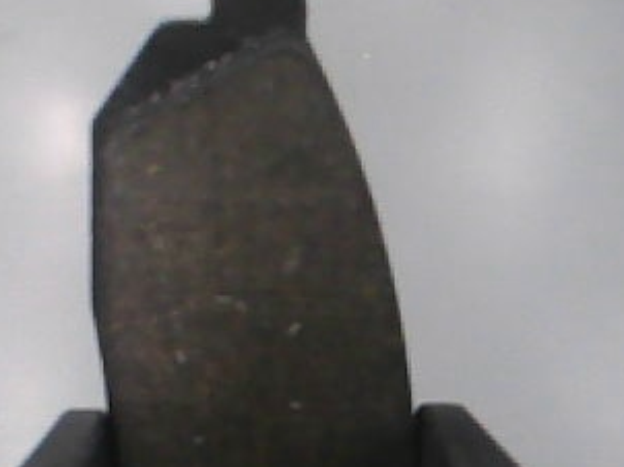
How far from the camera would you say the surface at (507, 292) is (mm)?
The surface at (507, 292) sits about 1704 mm away.
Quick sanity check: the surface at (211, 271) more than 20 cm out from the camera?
No
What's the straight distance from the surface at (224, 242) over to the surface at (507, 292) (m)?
Somewhere around 1.622 m.
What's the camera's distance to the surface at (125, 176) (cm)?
It's about 11.9 cm away.
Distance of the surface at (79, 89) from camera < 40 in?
No
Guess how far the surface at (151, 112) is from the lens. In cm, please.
Close to 12.0 cm.
